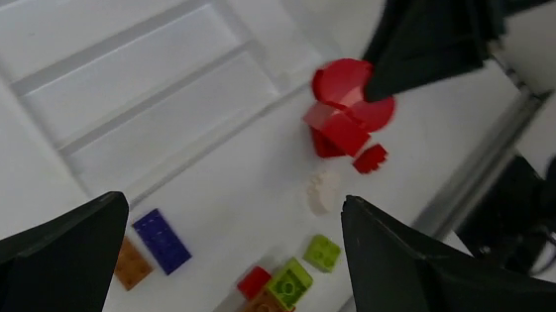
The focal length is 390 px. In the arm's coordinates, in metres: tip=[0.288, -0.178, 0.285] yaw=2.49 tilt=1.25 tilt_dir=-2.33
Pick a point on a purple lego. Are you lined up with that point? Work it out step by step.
Purple lego: pixel (153, 228)
Spot straight below the gripper: (158, 262)
Gap right in the image ~ -0.008 m
Gap up in the image ~ 0.034 m
Image right, in the arm's axes = (cos(yaw), sin(yaw)) = (cos(2.49), sin(2.49)) = (-0.795, 0.606)
Image up, in the arm's axes = (-sin(yaw), cos(yaw)) = (-0.606, -0.795)
Move = gap right * image right + gap up * image up = -0.008 * (-0.795, 0.606) + 0.034 * (-0.606, -0.795) = (-0.014, -0.032) m
Target = tip + move = (0.288, -0.178) + (-0.014, -0.032) = (0.274, -0.210) m
Length of the move = sqrt((-0.014)**2 + (-0.032)**2) = 0.035 m
Lined up (within 0.02 m)? 0.035 >= 0.02, so no
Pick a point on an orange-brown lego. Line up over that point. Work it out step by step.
Orange-brown lego: pixel (263, 310)
Spot straight below the gripper: (158, 262)
Gap right in the image ~ 0.105 m
Gap up in the image ~ -0.044 m
Image right, in the arm's axes = (cos(yaw), sin(yaw)) = (cos(2.49), sin(2.49)) = (-0.795, 0.606)
Image up, in the arm's axes = (-sin(yaw), cos(yaw)) = (-0.606, -0.795)
Move = gap right * image right + gap up * image up = 0.105 * (-0.795, 0.606) + (-0.044) * (-0.606, -0.795) = (-0.057, 0.099) m
Target = tip + move = (0.288, -0.178) + (-0.057, 0.099) = (0.231, -0.079) m
Length of the move = sqrt((-0.057)**2 + 0.099**2) = 0.114 m
Lined up already (within 0.02 m)? 0.114 >= 0.02, so no
